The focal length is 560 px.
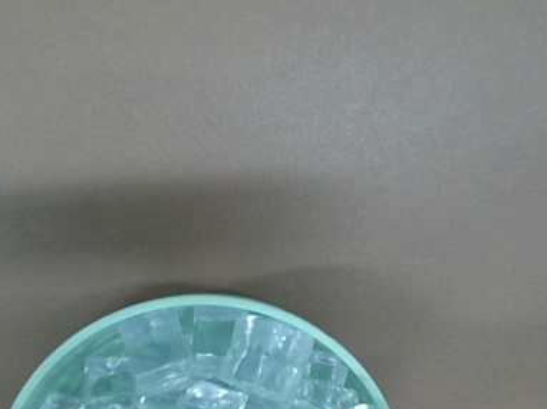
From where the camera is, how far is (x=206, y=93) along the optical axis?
219mm

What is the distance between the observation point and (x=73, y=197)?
221 millimetres

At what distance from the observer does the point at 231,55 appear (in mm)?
218

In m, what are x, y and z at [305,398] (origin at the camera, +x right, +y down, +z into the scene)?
(0.011, 0.067, 0.188)

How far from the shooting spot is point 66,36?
0.216m

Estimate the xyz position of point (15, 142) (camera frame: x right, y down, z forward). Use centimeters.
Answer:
(-10.0, -2.4, 21.9)

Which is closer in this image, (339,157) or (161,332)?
(161,332)

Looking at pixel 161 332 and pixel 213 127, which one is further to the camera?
pixel 213 127

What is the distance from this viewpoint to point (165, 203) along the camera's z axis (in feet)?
0.726

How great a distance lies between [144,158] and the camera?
220mm

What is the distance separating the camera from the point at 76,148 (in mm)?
219

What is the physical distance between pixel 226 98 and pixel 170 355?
0.099m

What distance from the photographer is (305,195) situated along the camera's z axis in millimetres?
222

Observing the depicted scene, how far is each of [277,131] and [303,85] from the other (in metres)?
0.020

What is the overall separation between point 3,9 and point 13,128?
44 mm

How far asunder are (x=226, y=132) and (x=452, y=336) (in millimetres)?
125

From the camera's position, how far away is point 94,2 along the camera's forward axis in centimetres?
21.5

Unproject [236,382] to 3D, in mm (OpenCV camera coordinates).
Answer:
(-13, 61, 187)

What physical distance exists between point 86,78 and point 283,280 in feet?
0.359

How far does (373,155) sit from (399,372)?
0.299 ft
